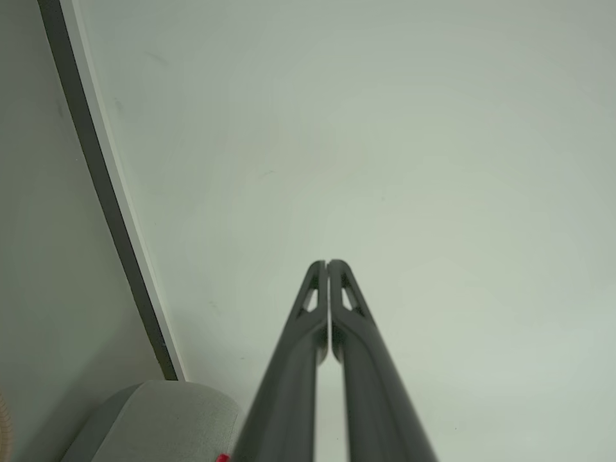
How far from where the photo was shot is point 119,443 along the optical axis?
21.76 inches

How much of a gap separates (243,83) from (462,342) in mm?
819

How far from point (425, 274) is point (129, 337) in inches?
30.13

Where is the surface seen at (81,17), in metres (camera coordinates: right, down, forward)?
(-0.391, -0.369, 0.546)

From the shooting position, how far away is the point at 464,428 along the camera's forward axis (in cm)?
98.2

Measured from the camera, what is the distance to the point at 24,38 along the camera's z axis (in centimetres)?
51.5

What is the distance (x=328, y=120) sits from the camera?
59.6cm

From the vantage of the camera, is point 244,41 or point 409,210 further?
point 409,210

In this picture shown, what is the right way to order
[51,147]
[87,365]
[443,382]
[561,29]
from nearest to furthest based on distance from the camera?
[561,29], [51,147], [87,365], [443,382]

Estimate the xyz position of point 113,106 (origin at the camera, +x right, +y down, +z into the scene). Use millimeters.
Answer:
(-370, -237, 610)

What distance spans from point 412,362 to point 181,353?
66.8 centimetres

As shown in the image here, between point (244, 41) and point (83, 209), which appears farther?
point (83, 209)

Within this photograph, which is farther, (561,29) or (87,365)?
(87,365)

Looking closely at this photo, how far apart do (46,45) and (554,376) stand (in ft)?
4.701

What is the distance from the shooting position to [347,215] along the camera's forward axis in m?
0.679

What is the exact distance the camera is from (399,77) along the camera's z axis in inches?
21.82

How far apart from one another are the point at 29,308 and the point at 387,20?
2.552 ft

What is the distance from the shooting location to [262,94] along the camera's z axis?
1.912ft

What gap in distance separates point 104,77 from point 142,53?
92mm

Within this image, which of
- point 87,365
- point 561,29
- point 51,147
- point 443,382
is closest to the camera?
point 561,29

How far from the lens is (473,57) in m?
0.530

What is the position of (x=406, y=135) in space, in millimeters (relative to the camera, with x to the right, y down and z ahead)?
(189, -182, 596)

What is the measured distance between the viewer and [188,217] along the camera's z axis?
70.6 centimetres
